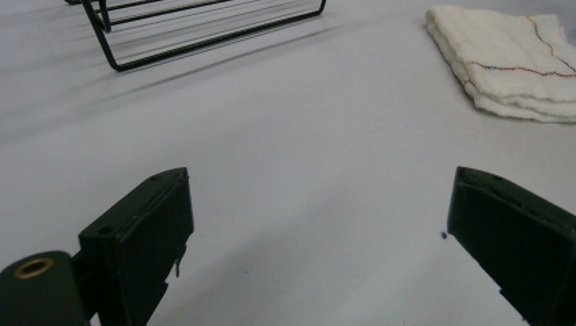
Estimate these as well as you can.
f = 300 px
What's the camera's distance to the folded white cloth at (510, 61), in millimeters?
About 245 millimeters

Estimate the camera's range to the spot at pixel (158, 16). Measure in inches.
About 10 inches

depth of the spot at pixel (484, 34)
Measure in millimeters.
About 267 millimeters

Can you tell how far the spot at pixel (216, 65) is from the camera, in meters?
About 0.22 meters

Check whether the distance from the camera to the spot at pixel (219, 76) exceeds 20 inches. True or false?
False

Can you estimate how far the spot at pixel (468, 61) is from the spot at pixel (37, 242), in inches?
About 12 inches

